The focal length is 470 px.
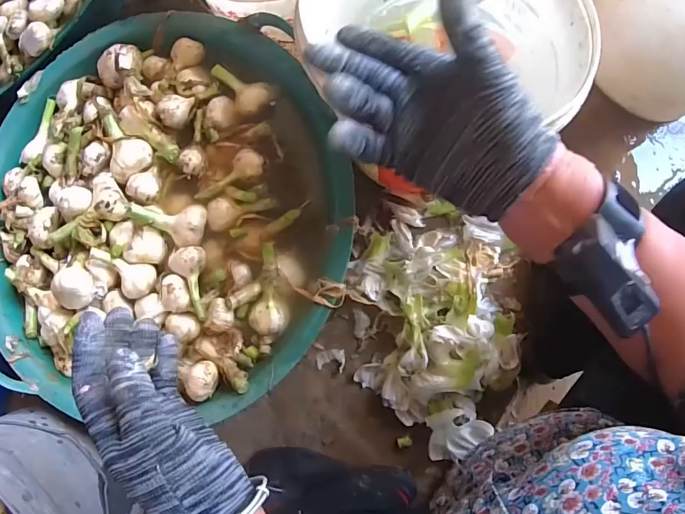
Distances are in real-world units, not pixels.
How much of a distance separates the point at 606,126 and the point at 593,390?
496mm

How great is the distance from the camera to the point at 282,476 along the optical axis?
61.1 cm

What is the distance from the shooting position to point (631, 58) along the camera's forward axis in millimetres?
530

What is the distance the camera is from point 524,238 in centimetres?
27.7

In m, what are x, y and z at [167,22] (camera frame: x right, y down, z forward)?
(-0.230, -0.315, 0.541)

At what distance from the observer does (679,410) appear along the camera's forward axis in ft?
0.817

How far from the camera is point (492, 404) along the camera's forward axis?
643 millimetres

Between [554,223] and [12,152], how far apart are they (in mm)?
677

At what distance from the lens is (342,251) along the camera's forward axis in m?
0.522

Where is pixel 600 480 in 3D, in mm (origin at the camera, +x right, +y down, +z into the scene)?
(135, 113, 199)

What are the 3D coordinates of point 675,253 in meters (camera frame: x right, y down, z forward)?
(0.204, -0.007, 0.239)

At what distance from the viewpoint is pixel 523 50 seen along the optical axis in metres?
0.535

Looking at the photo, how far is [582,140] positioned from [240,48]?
0.525m

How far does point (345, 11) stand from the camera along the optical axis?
19.01 inches

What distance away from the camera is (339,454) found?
67.8 centimetres
